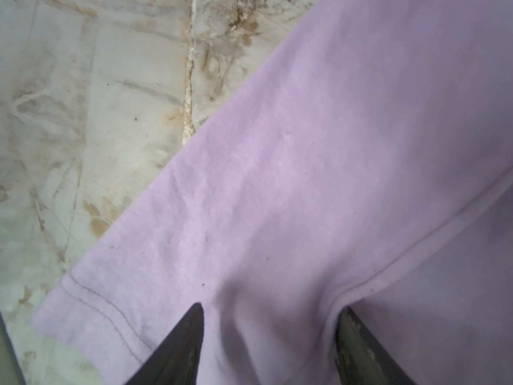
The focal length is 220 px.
In the wrist view, how should the gripper be shifted to sit in line with the cloth near column 403, row 107 in cm?
6.2 to the right; 7.5 up
Would a 10 centimetres advance of the TCP along its approach vector fall short of the cloth near column 403, row 107? Reply YES or NO.
NO
